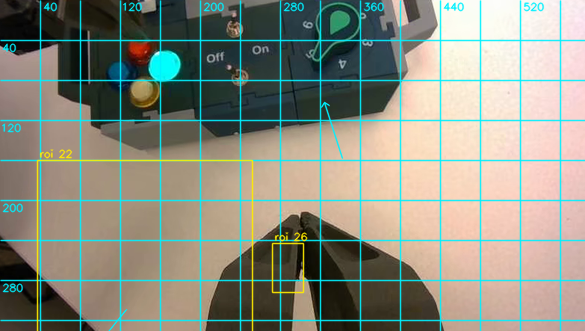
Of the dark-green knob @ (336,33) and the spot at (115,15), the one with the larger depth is the dark-green knob @ (336,33).
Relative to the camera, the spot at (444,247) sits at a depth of 35.1 centimetres.
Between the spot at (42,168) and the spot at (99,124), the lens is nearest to the spot at (99,124).
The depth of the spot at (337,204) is 36.8 centimetres.
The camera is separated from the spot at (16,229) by 39.6 centimetres.
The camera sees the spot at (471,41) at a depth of 39.1 centimetres.
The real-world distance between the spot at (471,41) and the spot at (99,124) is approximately 43.5 centimetres.
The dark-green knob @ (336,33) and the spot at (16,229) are 45.7 centimetres apart.
